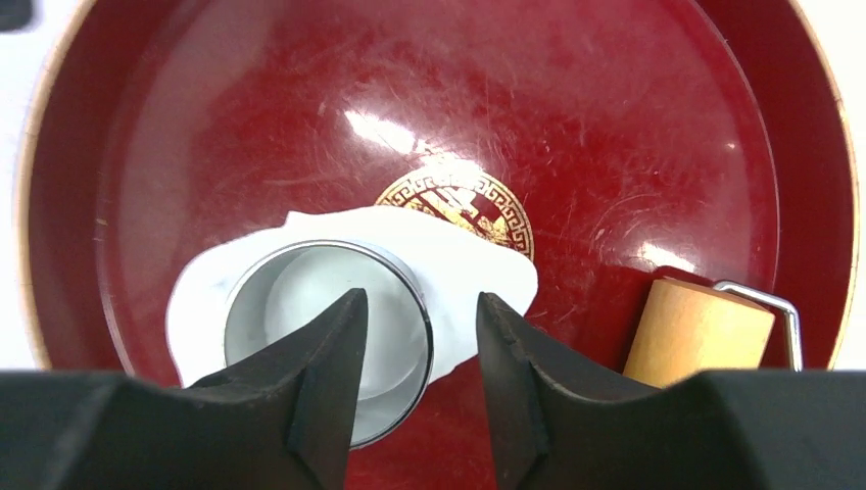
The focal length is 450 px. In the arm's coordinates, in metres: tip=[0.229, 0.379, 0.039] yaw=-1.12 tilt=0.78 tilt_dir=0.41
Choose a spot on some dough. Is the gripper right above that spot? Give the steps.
Dough: pixel (459, 255)
Going straight down, the gripper lands at: (419, 284)
Error right in the picture ~ 0.017 m
Error up in the picture ~ 0.011 m
Picture right, in the arm's axes = (cos(yaw), sin(yaw)) = (cos(-1.12), sin(-1.12)) = (0.436, -0.900)
Picture up, in the arm's axes = (-sin(yaw), cos(yaw)) = (0.900, 0.436)
Move = error right * picture right + error up * picture up = 0.017 * (0.436, -0.900) + 0.011 * (0.900, 0.436) = (0.017, -0.011) m
Goal = tip + move = (0.229, 0.379) + (0.017, -0.011) = (0.246, 0.368) m
Distance to move = sqrt(0.017**2 + (-0.011)**2) = 0.02025 m
Lined up (within 0.02 m)? 0.02025 >= 0.02, so no
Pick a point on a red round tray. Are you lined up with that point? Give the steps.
Red round tray: pixel (614, 121)
Going straight down, the gripper lands at: (419, 284)
Error right in the picture ~ 0.081 m
Error up in the picture ~ 0.065 m
Picture right, in the arm's axes = (cos(yaw), sin(yaw)) = (cos(-1.12), sin(-1.12)) = (0.436, -0.900)
Picture up, in the arm's axes = (-sin(yaw), cos(yaw)) = (0.900, 0.436)
Move = error right * picture right + error up * picture up = 0.081 * (0.436, -0.900) + 0.065 * (0.900, 0.436) = (0.094, -0.045) m
Goal = tip + move = (0.229, 0.379) + (0.094, -0.045) = (0.323, 0.334) m
Distance to move = sqrt(0.094**2 + (-0.045)**2) = 0.104 m
Lined up (within 0.02 m)? 0.104 >= 0.02, so no
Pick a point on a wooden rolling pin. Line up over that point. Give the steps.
Wooden rolling pin: pixel (694, 328)
Going straight down, the gripper lands at: (419, 284)
Error right in the picture ~ 0.097 m
Error up in the picture ~ -0.011 m
Picture right, in the arm's axes = (cos(yaw), sin(yaw)) = (cos(-1.12), sin(-1.12)) = (0.436, -0.900)
Picture up, in the arm's axes = (-sin(yaw), cos(yaw)) = (0.900, 0.436)
Move = error right * picture right + error up * picture up = 0.097 * (0.436, -0.900) + (-0.011) * (0.900, 0.436) = (0.032, -0.092) m
Goal = tip + move = (0.229, 0.379) + (0.032, -0.092) = (0.261, 0.287) m
Distance to move = sqrt(0.032**2 + (-0.092)**2) = 0.097 m
Already lined up (within 0.02 m)? 0.097 >= 0.02, so no
